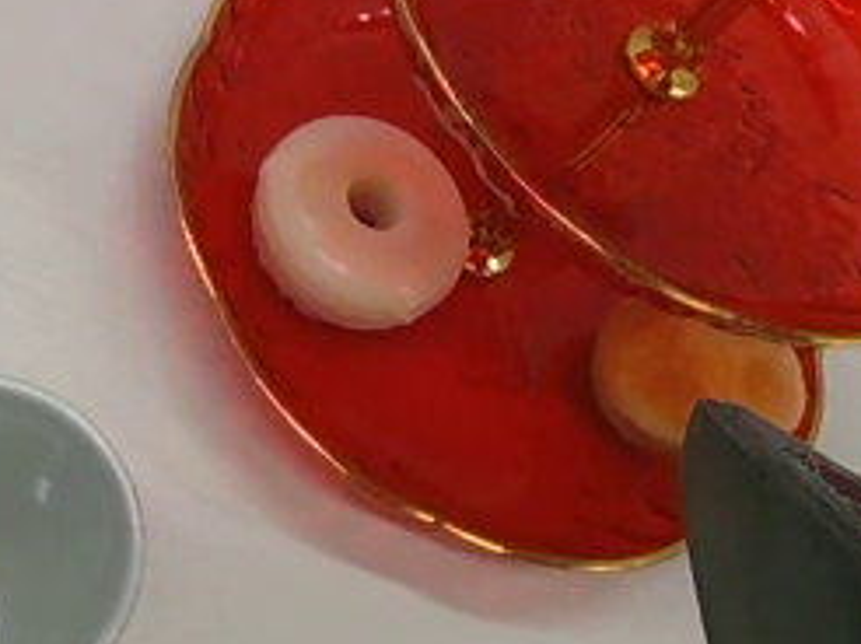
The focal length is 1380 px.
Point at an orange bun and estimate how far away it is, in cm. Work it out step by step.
Position in the image: (687, 372)
Endpoints: (589, 365), (818, 428)
Size in pixels = √((818 − 589)² + (428 − 365)²) = 238 px
Physical size ≈ 7.8 cm
Distance from the camera = focal length × physical size / size in pixels = 1380 × 7.8 / 238 = 45.2 cm
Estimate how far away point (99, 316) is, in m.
0.401
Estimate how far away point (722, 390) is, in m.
0.421
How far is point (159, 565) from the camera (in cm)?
37.4
